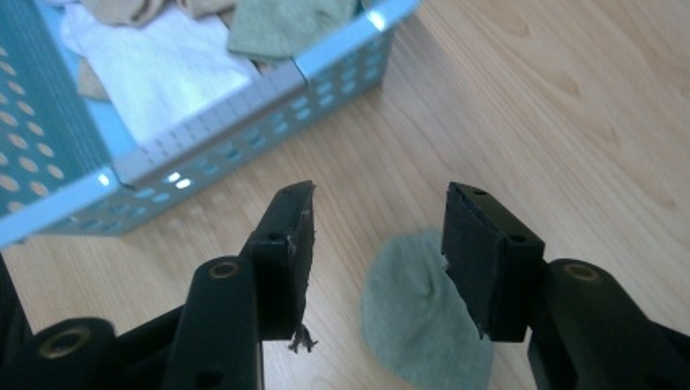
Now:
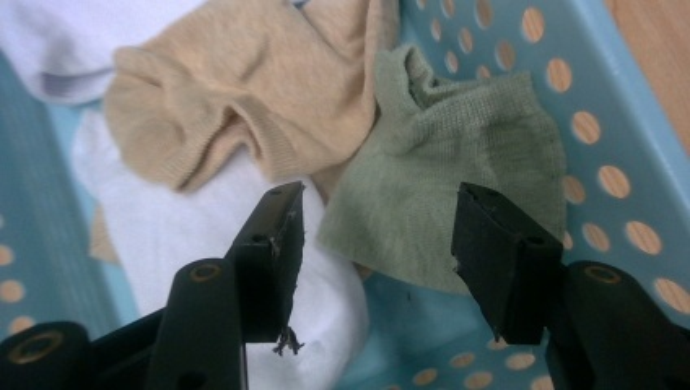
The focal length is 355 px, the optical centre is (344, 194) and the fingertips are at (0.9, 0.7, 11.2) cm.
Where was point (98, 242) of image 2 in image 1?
[83, 85]
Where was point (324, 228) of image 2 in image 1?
[230, 39]
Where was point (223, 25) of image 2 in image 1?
out of view
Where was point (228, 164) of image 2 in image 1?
[164, 10]
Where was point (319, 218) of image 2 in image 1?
[225, 37]
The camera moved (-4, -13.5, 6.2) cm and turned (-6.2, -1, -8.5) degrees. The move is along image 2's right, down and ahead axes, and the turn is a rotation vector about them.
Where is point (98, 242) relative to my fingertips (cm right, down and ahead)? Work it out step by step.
Match in image 1: (83, 85)
Lens distortion: small
Corrected for the turn = (83, 85) rotated by (6.2, 1, 8.5) degrees = (103, 4)
Disparity in y = 4 - 242 = -238 px
Pixels from centre = 4 - 194 = -190 px
Depth = (focal length * move down - pixels from centre * move ahead) / disparity = (355 * (-13.5) - (-190) * 6.2) / (-238) = (-4792.5 - (-1178)) / (-238) = -3614.5 / (-238) = 15.2 cm
Right of the camera = (x - centre x) * depth / focal length = (98 - 344) * 15.2 / 355 = -10.5 cm
Down from the camera = (y - centre y) * depth / focal length = (242 - 194) * 15.2 / 355 = 2.1 cm
Offset = (right, down, depth) - fingertips = (-10.5, 2.1, 15.2) - (0.9, 0.7, 11.2) = (-11.4, 1.4, 4.0) cm
Is that point where the fingertips would close? no
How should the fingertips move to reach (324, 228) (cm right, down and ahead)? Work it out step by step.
Match in image 1: (230, 39)
Lens distortion: small
Corrected for the turn = (230, 39) rotated by (6.2, 1, 8.5) degrees = (259, -24)
Disparity in y = -24 - 228 = -252 px
Pixels from centre = -24 - 194 = -218 px
Depth = (focal length * move down - pixels from centre * move ahead) / disparity = (355 * (-13.5) - (-218) * 6.2) / (-252) = (-4792.5 - (-1351.6)) / (-252) = -3440.9 / (-252) = 13.7 cm
Right of the camera = (x - centre x) * depth / focal length = (324 - 344) * 13.7 / 355 = -0.8 cm
Down from the camera = (y - centre y) * depth / focal length = (228 - 194) * 13.7 / 355 = 1.3 cm
Offset = (right, down, depth) - fingertips = (-0.8, 1.3, 13.7) - (0.9, 0.7, 11.2) = (-1.7, 0.6, 2.5) cm
Is that point where the fingertips would close? no
